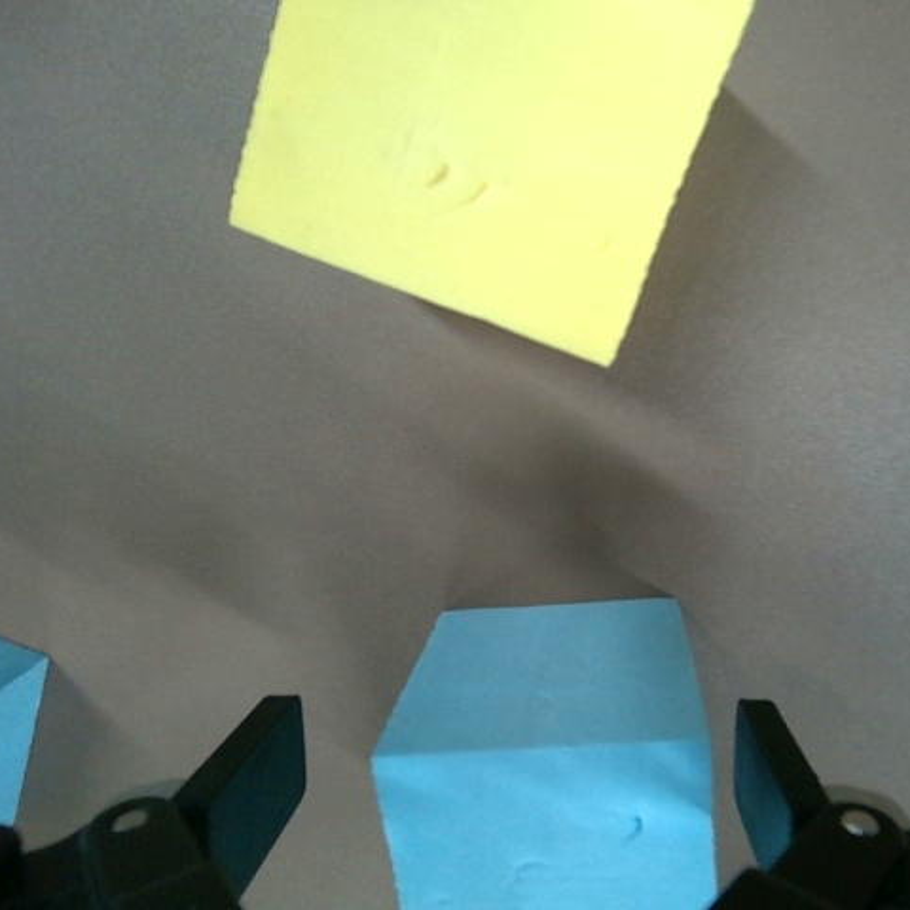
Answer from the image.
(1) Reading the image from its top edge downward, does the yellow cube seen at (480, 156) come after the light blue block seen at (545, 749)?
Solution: No.
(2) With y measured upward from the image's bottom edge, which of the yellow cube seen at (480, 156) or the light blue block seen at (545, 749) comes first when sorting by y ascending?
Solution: The light blue block.
